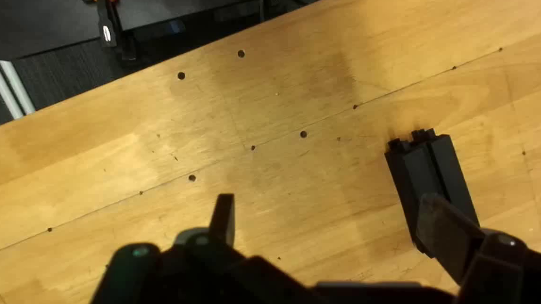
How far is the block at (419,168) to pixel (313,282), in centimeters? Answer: about 21.8 centimetres
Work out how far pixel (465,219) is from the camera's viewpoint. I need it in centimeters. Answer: about 13.0 centimetres
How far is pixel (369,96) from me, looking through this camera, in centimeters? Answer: about 46.5 centimetres
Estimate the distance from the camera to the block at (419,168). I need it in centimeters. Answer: about 44.3 centimetres
